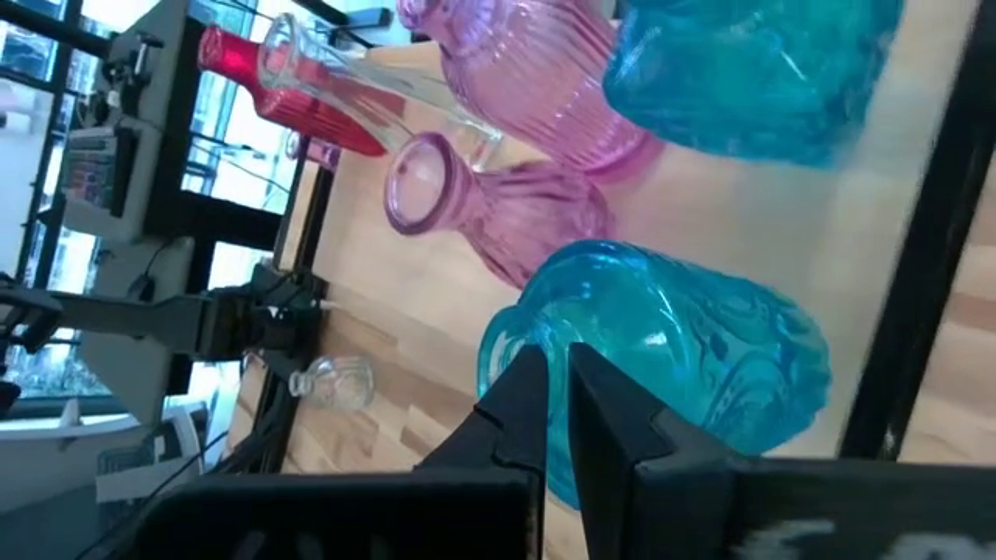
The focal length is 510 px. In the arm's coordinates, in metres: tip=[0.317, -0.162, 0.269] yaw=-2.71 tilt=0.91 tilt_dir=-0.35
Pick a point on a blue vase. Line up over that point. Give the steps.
Blue vase: at (704, 335)
Spot straight below the gripper: (751, 381)
Gap right in the image: about 0.017 m (as if seen from straight overhead; perspective puts the point's pixel left of the landing spot)
Gap up in the image: about 0.009 m
Image right, in the arm's axes = (cos(yaw), sin(yaw)) = (cos(-2.71), sin(-2.71)) = (-0.908, -0.418)
Image up, in the arm's axes = (-sin(yaw), cos(yaw)) = (0.418, -0.908)
Move = gap right * image right + gap up * image up = 0.017 * (-0.908, -0.418) + 0.009 * (0.418, -0.908) = (-0.012, -0.015) m
New position = tip + move = (0.317, -0.162) + (-0.012, -0.015) = (0.305, -0.177) m
Distance to move = sqrt((-0.012)^2 + (-0.015)^2) = 0.019 m
Lined up already (within 0.02 m)? 0.019 < 0.02, so yes
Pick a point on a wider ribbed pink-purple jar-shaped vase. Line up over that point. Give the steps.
Wider ribbed pink-purple jar-shaped vase: at (523, 47)
Spot straight below the gripper: (751, 381)
Gap right in the image: about -0.031 m
Gap up in the image: about 0.112 m
Image right, in the arm's axes = (cos(yaw), sin(yaw)) = (cos(-2.71), sin(-2.71)) = (-0.908, -0.418)
Image up, in the arm's axes = (-sin(yaw), cos(yaw)) = (0.418, -0.908)
Move = gap right * image right + gap up * image up = -0.031 * (-0.908, -0.418) + 0.112 * (0.418, -0.908) = (0.075, -0.089) m
New position = tip + move = (0.317, -0.162) + (0.075, -0.089) = (0.392, -0.251) m
Distance to move = sqrt(0.075^2 + (-0.089)^2) = 0.116 m
Lined up already (within 0.02 m)? 0.116 >= 0.02, so no
